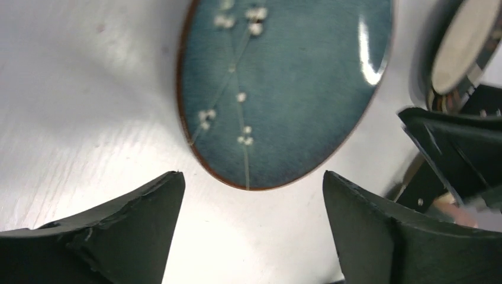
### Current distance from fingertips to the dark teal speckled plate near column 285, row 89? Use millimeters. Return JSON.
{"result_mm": 116}

